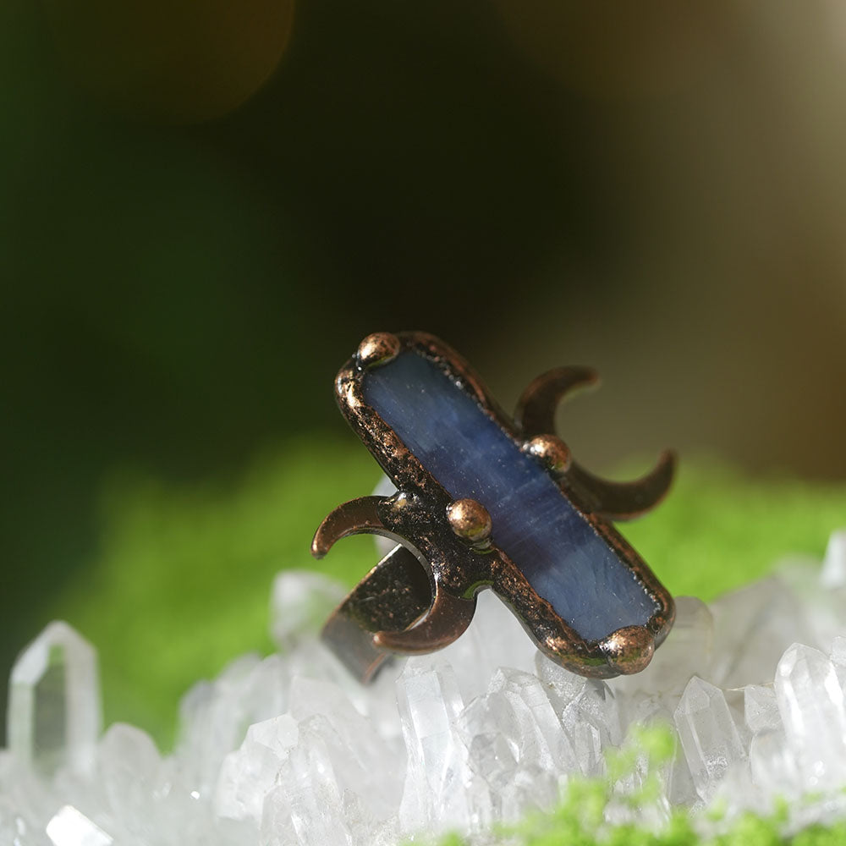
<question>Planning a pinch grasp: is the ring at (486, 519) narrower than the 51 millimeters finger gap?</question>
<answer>Yes.</answer>
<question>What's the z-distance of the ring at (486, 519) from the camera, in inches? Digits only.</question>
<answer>4.3</answer>
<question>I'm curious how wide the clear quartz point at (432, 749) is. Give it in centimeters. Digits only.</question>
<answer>0.4</answer>
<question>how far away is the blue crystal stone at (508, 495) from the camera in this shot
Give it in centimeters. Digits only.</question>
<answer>11.6</answer>
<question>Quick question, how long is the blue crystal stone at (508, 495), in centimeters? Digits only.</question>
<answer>2.6</answer>
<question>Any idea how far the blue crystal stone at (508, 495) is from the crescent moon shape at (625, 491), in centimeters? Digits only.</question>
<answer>1.3</answer>
